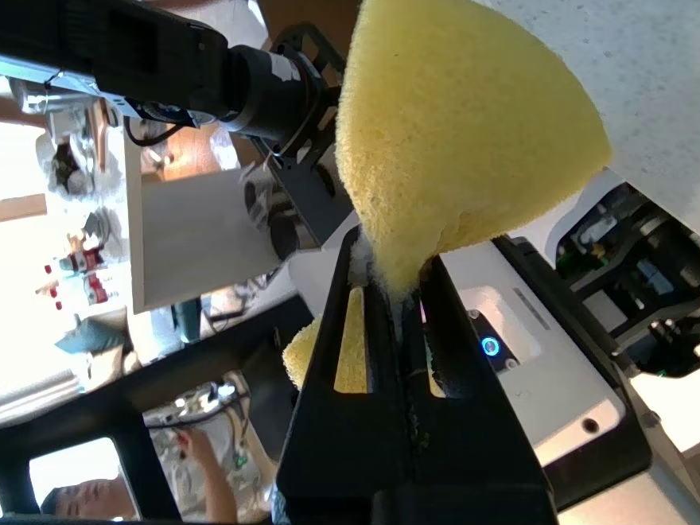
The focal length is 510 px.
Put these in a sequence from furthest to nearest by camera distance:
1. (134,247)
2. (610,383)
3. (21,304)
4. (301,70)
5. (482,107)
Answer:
(21,304)
(134,247)
(301,70)
(610,383)
(482,107)

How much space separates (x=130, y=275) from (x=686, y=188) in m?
1.382

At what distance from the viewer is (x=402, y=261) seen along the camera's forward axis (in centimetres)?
10.7

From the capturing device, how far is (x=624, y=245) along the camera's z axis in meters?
0.972

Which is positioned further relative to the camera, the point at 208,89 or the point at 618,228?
the point at 618,228

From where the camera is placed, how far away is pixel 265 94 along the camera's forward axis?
48.0 cm

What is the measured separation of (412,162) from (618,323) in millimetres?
918

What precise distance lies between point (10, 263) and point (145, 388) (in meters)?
3.420

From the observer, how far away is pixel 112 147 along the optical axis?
53.10 inches

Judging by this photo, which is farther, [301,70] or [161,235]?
[161,235]

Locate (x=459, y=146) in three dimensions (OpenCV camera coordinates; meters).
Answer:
(0.022, -0.023, 0.104)

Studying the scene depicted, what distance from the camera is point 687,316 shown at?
3.168 feet

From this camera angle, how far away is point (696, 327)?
0.976 metres

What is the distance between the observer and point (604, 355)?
42.7cm

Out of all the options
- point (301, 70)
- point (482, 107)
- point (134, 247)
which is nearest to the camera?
point (482, 107)

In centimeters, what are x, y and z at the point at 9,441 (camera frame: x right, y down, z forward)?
(-13.3, 7.0, 19.6)

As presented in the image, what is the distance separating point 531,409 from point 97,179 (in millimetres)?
1509

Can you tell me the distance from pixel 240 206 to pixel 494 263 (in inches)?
60.14

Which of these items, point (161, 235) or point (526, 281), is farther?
point (161, 235)

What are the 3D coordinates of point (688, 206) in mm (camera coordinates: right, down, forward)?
(190, -31, 288)

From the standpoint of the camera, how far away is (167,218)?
1623mm

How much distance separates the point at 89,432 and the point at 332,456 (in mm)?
180

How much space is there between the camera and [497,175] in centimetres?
10.7
